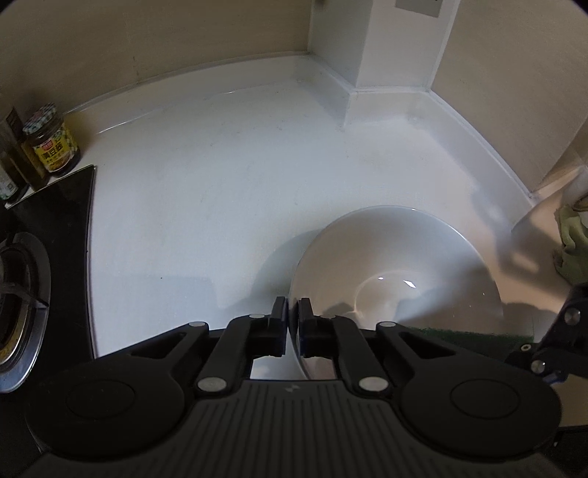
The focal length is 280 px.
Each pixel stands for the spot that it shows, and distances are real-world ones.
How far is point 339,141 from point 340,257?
0.180 metres

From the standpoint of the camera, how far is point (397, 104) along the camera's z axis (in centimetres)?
34.9

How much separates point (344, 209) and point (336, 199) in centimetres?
1.4

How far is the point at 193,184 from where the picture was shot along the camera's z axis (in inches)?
10.28

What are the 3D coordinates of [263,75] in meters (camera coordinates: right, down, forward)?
(-0.046, -0.259, 0.377)

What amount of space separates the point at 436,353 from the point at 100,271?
252mm

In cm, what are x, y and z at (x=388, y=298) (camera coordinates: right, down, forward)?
(7.3, 4.3, 20.3)

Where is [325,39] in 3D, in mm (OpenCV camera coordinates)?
(48, -308, 340)

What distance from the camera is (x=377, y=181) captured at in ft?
0.929

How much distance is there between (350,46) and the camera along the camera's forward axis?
0.299m

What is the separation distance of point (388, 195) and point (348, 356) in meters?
0.232

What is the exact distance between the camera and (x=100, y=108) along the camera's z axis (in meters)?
0.288

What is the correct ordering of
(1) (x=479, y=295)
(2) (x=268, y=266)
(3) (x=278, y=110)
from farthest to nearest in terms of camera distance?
(3) (x=278, y=110) → (2) (x=268, y=266) → (1) (x=479, y=295)

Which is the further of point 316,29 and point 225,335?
point 316,29

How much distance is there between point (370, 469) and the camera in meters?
0.035

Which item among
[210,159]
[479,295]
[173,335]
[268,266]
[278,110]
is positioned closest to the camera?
[173,335]

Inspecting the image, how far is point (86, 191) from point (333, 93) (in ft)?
1.102

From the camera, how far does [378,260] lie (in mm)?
206

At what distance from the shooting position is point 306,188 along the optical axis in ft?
0.883

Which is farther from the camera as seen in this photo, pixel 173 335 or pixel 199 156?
pixel 199 156

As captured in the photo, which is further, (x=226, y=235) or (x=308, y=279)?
(x=226, y=235)

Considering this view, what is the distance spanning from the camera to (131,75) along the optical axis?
306 millimetres

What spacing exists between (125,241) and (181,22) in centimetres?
31.3
